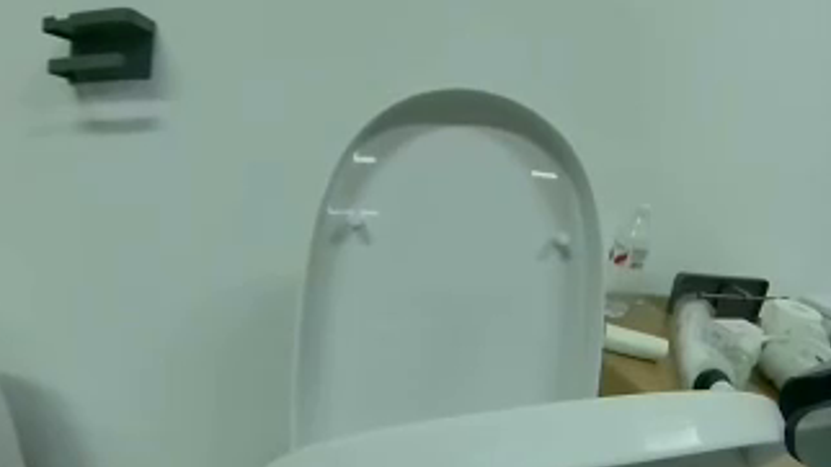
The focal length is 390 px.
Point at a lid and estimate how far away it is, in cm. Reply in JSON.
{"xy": [452, 292], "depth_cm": 47.8}
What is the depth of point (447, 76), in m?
0.615
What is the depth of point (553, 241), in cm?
48.9
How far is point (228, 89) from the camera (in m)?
0.548
